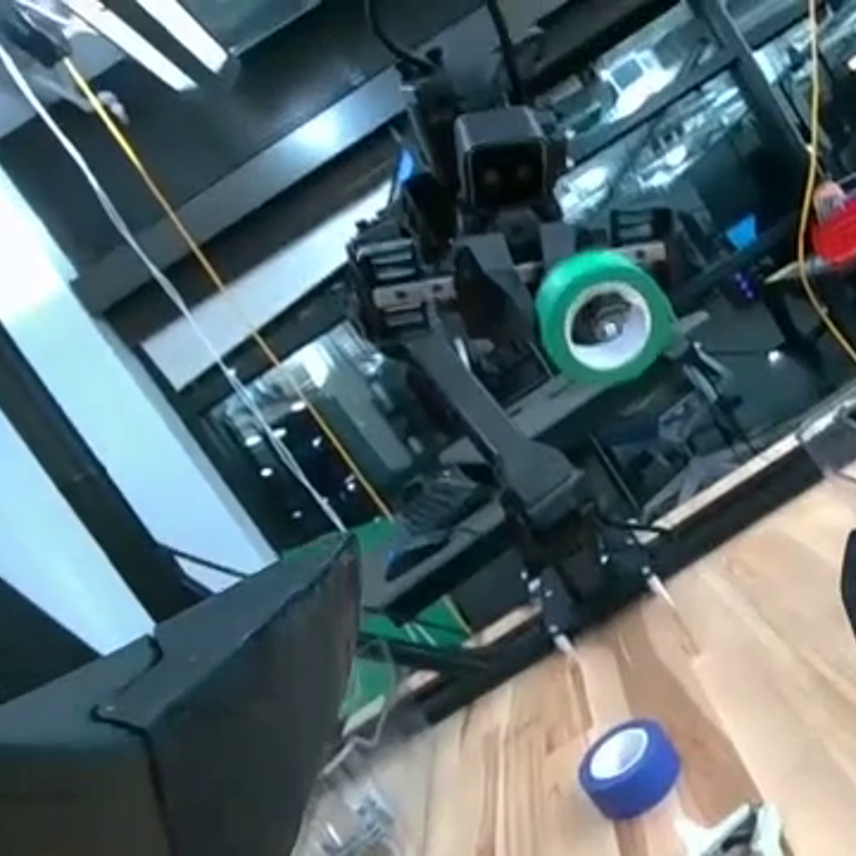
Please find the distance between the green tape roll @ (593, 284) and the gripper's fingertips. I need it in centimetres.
26.2 cm

